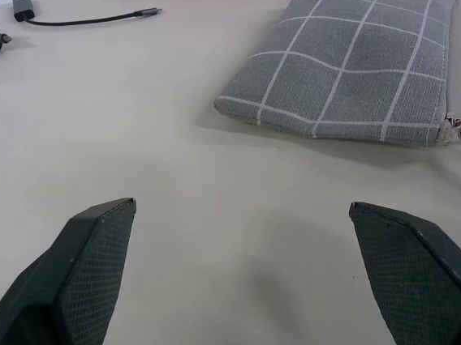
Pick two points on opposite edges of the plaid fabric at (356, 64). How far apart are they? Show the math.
True span ≈ 12.8 cm
Endpoints: (249, 57), (447, 71)
Span in the image = sqrt((447 - 249)^2 + (71 - 57)^2) = 198 px
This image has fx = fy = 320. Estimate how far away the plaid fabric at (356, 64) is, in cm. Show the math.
Distance from the camera = focal length * true span / span in the image = 320 * 12.8 / 198 = 20.7 cm
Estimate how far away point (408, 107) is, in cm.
18.1
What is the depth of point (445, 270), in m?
0.06
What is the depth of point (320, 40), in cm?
22.4
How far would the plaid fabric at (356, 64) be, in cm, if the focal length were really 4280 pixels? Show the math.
Distance from the camera = focal length * true span / span in the image = 4280 * 12.8 / 198 = 276.7 cm
